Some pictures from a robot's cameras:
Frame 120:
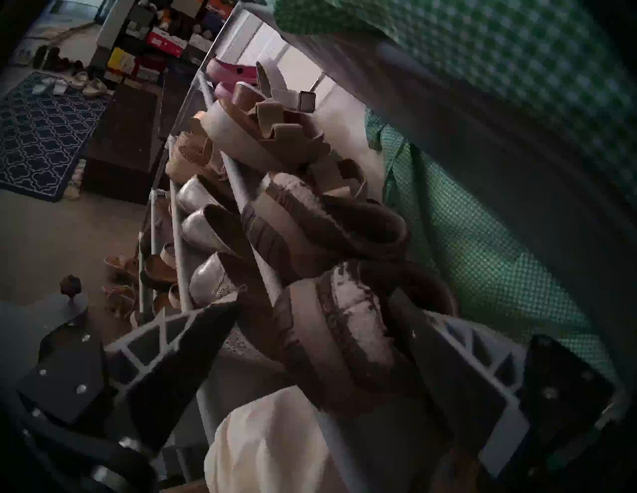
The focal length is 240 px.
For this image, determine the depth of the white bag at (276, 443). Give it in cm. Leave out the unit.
18.0
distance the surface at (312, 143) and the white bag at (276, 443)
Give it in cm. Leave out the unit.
31.2
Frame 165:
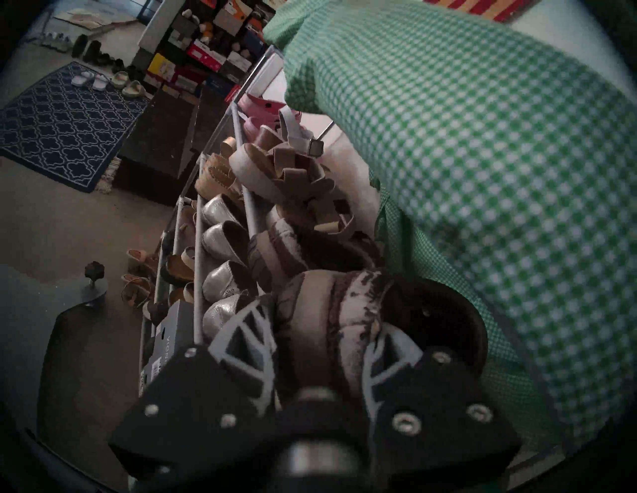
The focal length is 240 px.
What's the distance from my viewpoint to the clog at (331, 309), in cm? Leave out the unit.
10.2
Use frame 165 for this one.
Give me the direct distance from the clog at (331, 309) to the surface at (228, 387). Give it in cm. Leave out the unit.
5.1
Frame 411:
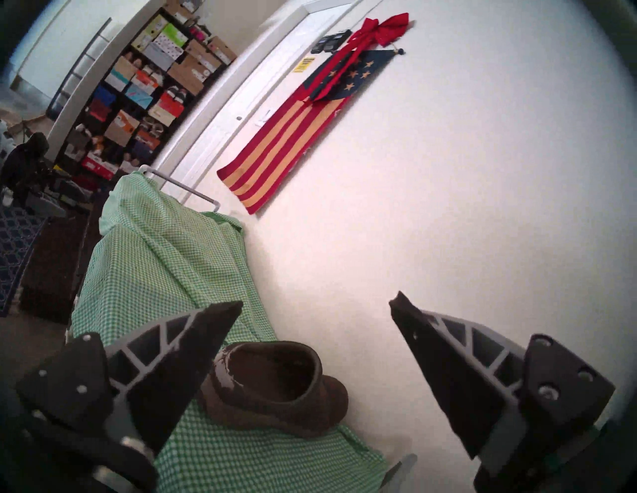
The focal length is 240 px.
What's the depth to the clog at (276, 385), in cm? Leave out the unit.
28.6
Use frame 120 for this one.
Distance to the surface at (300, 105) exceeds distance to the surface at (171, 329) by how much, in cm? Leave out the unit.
24.5
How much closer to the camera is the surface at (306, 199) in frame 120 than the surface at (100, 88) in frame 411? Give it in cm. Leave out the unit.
127.2
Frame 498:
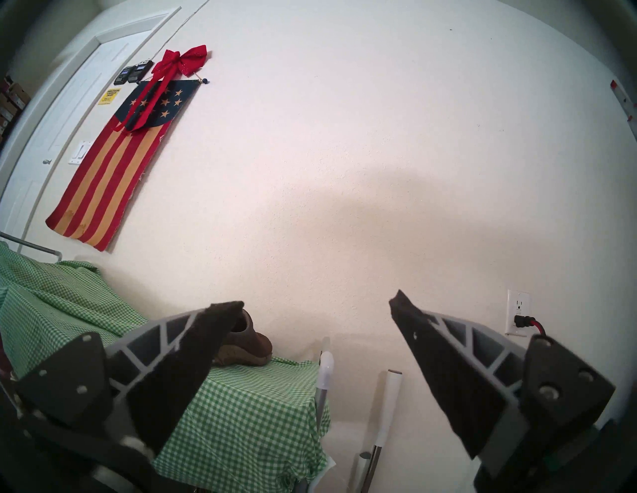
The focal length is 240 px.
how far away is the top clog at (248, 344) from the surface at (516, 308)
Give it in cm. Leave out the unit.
63.2
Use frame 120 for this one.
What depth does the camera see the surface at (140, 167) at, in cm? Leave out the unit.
95.1
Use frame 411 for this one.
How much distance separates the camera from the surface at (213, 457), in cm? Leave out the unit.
17.5
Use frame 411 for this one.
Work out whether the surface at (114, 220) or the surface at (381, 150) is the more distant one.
surface at (381, 150)
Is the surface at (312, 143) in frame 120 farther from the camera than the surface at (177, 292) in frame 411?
no
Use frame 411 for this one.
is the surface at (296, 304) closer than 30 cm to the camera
no
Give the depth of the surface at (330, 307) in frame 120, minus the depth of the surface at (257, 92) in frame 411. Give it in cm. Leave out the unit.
-134.6
